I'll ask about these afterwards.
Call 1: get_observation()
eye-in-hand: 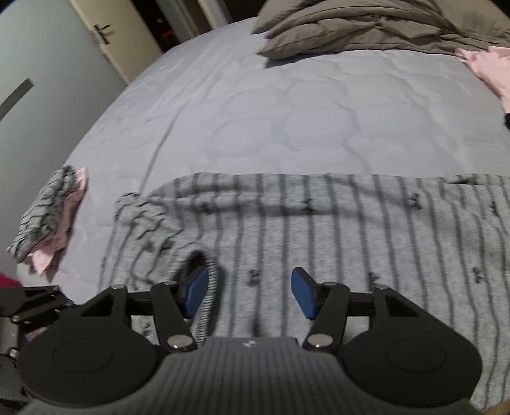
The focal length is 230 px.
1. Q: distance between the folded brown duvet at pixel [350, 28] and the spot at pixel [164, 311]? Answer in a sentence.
The straight-line distance between the folded brown duvet at pixel [350, 28] and the spot at pixel [164, 311] is 662mm.
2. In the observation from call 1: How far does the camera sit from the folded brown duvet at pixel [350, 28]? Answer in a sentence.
Looking through the camera, the folded brown duvet at pixel [350, 28] is about 419mm away.
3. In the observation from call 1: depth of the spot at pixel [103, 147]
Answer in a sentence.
The range from the camera to the spot at pixel [103, 147] is 613mm.
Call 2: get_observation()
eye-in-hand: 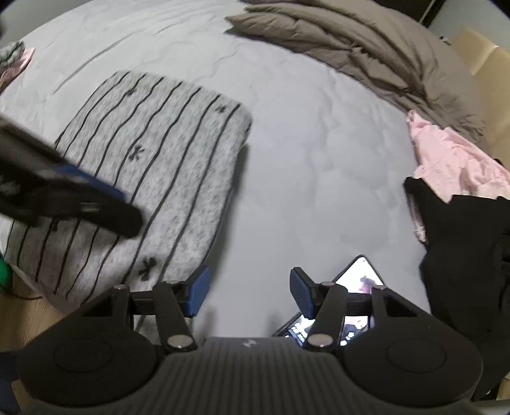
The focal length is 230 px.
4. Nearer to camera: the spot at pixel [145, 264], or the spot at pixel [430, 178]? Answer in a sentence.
In the depth comparison of the spot at pixel [145, 264] and the spot at pixel [430, 178], the closer one is the spot at pixel [145, 264].
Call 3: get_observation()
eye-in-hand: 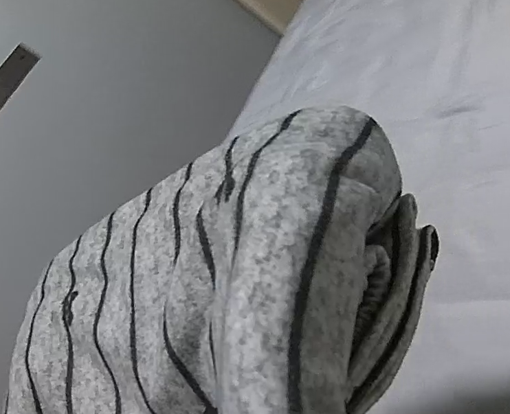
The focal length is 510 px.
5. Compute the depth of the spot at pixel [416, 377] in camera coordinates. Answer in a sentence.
Along the camera's viewing axis, the spot at pixel [416, 377] is 323mm out.
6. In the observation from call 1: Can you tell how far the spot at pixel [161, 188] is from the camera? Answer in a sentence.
The spot at pixel [161, 188] sits 305mm from the camera.
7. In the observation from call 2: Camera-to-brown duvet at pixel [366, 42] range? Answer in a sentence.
The distance from the camera to the brown duvet at pixel [366, 42] is 460mm.
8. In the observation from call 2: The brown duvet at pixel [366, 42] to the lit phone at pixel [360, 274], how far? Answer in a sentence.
A string stretched from the brown duvet at pixel [366, 42] to the lit phone at pixel [360, 274] would measure 597mm.
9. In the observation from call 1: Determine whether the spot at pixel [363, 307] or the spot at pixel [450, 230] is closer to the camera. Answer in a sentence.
Between the spot at pixel [363, 307] and the spot at pixel [450, 230], the lens is nearest to the spot at pixel [363, 307].
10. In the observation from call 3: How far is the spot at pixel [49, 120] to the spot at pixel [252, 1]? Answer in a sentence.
From the spot at pixel [49, 120] to the spot at pixel [252, 1] it is 962mm.
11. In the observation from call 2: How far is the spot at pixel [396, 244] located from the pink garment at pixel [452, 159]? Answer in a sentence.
A straight line from the spot at pixel [396, 244] to the pink garment at pixel [452, 159] would be 310mm long.
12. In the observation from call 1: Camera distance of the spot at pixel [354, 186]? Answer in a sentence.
The spot at pixel [354, 186] is at a depth of 234mm.
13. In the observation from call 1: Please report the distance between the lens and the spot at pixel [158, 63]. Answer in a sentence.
The spot at pixel [158, 63] appears at a camera distance of 1124mm.
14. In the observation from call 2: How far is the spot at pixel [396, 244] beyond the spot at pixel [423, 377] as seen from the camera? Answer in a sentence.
Taking the spot at pixel [423, 377] as the reference, the spot at pixel [396, 244] is farther away by 272mm.
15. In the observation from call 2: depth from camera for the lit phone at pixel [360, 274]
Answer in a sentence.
The camera sees the lit phone at pixel [360, 274] at a depth of 261mm.
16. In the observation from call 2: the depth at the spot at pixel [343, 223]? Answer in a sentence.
The image puts the spot at pixel [343, 223] at a depth of 296mm.
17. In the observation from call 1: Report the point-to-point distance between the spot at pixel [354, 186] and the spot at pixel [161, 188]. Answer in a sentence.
distance from the spot at pixel [354, 186] to the spot at pixel [161, 188] is roughly 241mm
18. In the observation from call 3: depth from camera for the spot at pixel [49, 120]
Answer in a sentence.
The camera sees the spot at pixel [49, 120] at a depth of 1571mm.
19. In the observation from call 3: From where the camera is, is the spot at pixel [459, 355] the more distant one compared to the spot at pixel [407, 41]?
no
